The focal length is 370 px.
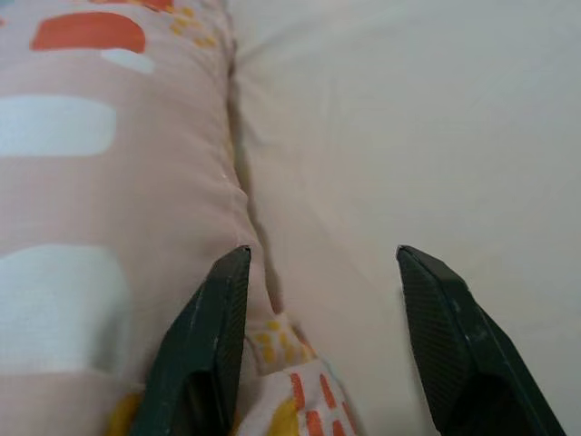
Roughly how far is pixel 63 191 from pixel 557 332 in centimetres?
14.5

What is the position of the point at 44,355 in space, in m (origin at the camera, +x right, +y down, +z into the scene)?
(-0.049, 0.028, 0.072)

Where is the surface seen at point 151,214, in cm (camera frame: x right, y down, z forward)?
(-4.1, 0.0, 10.7)

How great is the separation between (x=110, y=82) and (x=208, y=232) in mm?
71

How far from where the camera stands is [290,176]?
0.197m

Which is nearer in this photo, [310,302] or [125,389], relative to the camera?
[125,389]

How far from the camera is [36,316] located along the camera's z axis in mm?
76

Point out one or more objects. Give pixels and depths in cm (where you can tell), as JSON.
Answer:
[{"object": "pillow", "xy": [100, 183], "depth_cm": 10.4}, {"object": "cream sheet", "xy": [418, 127]}]

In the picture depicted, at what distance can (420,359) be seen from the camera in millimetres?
93

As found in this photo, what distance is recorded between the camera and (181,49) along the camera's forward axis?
20.2 cm

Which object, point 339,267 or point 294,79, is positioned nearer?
point 339,267

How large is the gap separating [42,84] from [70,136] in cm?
3.5

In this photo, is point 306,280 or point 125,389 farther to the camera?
point 306,280

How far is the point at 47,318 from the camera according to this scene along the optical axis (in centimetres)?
7.6

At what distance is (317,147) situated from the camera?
0.646ft

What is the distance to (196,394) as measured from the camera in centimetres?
6.8

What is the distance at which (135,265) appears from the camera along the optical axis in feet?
0.302

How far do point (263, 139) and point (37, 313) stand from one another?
0.168 metres
